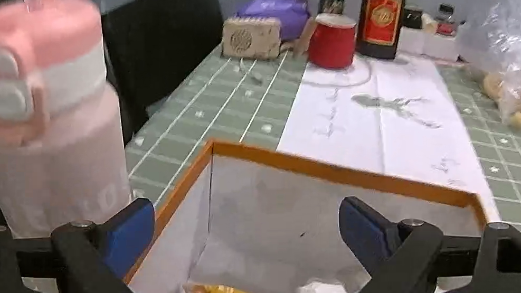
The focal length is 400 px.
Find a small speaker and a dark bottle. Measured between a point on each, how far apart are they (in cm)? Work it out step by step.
Small speaker: at (249, 37), depth ≈ 74.1 cm
Dark bottle: at (381, 6), depth ≈ 76.9 cm
Difference across the image ≈ 28.8 cm
Depth difference = 76.9 − 74.1 = 2.8 cm
Distance = √(difference across the image² + depth difference²) = √(28.8² + 2.8²) = 28.9 cm
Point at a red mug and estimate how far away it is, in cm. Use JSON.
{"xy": [331, 40], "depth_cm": 71.6}
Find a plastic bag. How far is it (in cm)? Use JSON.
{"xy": [518, 53], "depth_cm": 57.3}
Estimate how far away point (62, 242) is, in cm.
8.7
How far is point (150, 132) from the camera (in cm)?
51.2
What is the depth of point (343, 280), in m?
0.305
